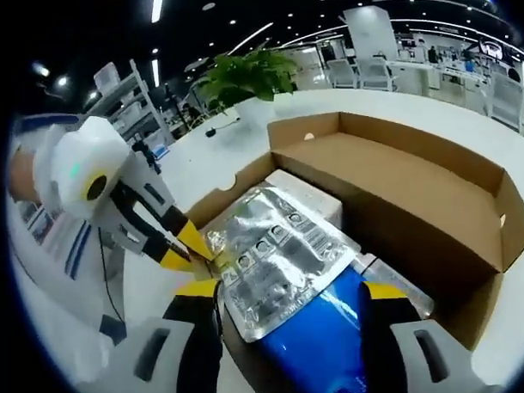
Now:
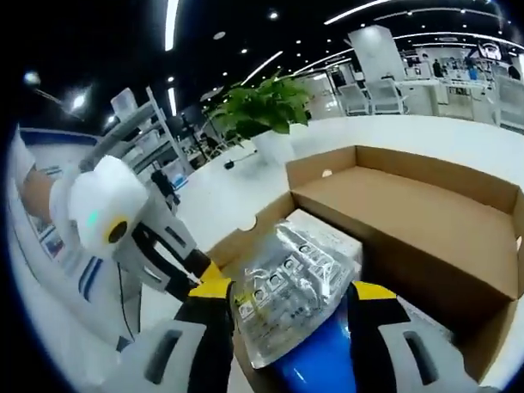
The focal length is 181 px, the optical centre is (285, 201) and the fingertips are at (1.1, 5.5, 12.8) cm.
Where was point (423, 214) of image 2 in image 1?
[406, 179]
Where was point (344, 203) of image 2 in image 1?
[326, 163]
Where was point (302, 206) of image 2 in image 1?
[283, 167]
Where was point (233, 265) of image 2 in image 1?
[211, 224]
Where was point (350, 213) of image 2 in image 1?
[331, 173]
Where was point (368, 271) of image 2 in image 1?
[348, 229]
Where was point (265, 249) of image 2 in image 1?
[248, 211]
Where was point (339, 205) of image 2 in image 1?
[320, 165]
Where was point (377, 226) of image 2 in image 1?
[359, 185]
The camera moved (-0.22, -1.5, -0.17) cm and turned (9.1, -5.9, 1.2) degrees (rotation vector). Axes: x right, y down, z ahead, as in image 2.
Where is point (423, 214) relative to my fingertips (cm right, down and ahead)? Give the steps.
Match in image 1: (406, 179)
Lens distortion: too large to triangulate
Depth by eye: about 14.1 cm
Right of the camera: about 13.5 cm
Down from the camera: about 1.3 cm
From the fingertips = (right, down, depth) - fingertips = (13.5, 1.3, 14.1) - (1.1, 5.5, 12.8) = (12.4, -4.2, 1.3) cm
Is that point where the fingertips would close? no
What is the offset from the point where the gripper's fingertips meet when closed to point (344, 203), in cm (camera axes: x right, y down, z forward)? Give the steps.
Match in image 1: (326, 163)
Lens distortion: too large to triangulate
Depth by eye: about 19.2 cm
Right of the camera: about 6.5 cm
Down from the camera: about 0.2 cm
From the fingertips = (right, down, depth) - fingertips = (6.5, 0.2, 19.2) - (1.1, 5.5, 12.8) = (5.4, -5.3, 6.4) cm
Is that point where the fingertips would close? no
